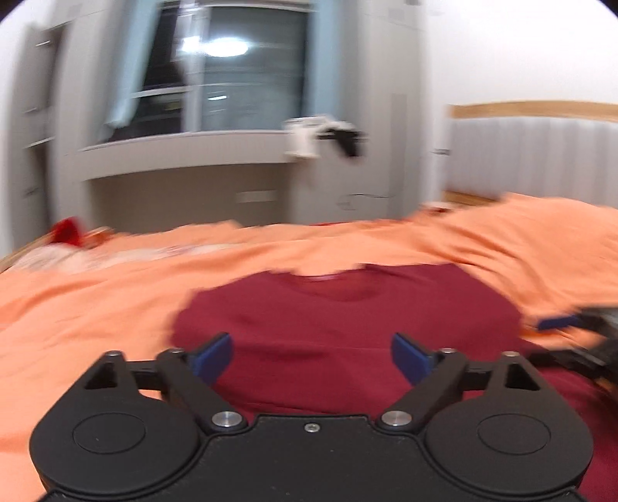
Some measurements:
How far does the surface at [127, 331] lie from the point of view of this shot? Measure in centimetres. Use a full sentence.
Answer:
From the lens, the surface at [127, 331] is about 28.3 cm away.
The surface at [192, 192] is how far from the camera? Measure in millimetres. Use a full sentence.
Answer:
The depth of the surface at [192, 192] is 2025 mm.
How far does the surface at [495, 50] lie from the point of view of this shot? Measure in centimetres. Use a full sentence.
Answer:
From the lens, the surface at [495, 50] is about 110.6 cm away.
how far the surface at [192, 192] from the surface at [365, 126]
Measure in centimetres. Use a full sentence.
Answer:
Measured point to point, the surface at [192, 192] and the surface at [365, 126] are 134.8 cm apart.
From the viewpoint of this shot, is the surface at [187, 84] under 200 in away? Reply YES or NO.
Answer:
YES
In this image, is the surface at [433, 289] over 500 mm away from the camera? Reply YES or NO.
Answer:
NO
